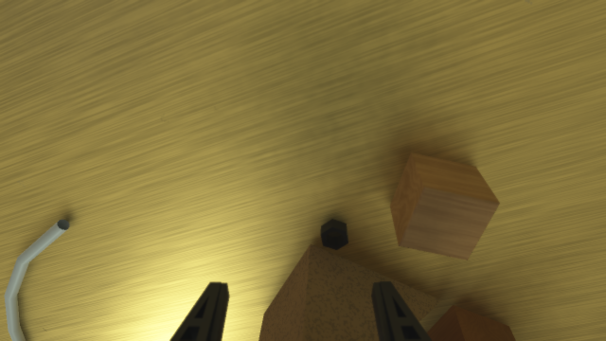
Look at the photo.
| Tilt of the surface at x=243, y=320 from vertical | 90° |
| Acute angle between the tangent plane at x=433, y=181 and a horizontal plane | 90° |
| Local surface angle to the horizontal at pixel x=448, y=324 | 90° |
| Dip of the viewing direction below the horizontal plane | 60° |
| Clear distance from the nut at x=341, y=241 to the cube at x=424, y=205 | 2.3 cm |
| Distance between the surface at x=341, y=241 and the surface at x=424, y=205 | 5.6 cm |
